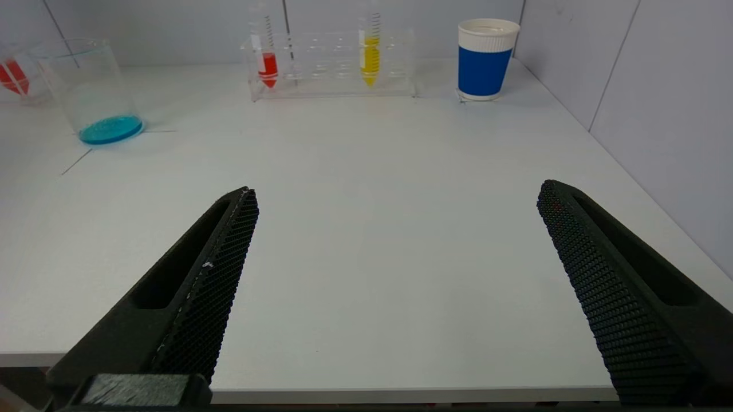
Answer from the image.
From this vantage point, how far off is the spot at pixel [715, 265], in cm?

27.5 centimetres

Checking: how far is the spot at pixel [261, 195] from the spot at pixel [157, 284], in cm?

28.1 centimetres

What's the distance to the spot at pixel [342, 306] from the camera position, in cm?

25.5 centimetres

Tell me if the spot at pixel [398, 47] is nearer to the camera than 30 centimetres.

no

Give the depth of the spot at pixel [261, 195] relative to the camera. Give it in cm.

35.7 centimetres

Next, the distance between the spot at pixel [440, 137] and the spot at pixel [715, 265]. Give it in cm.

26.9 centimetres

